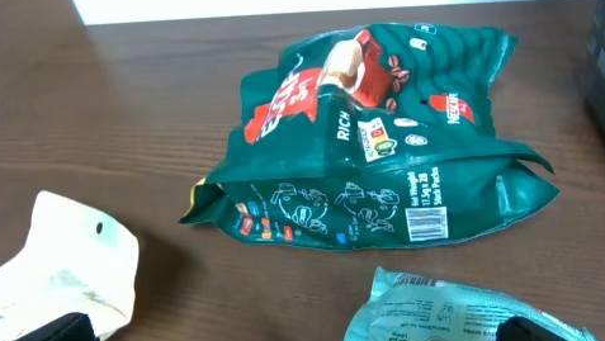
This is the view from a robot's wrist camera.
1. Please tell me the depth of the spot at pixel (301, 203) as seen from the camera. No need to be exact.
26 cm.
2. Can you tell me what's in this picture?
A few packets, including a large Nescafé one, are lying on a brown wooden surface, with a white object at the left.
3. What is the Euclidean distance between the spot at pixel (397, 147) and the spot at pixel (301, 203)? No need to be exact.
My estimate is 7 cm.
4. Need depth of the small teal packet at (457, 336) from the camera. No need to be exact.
18 cm.
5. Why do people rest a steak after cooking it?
So it keeps its juices.
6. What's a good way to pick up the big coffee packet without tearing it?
Grip it gently around the middle.
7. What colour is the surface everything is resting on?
The surface is brown.
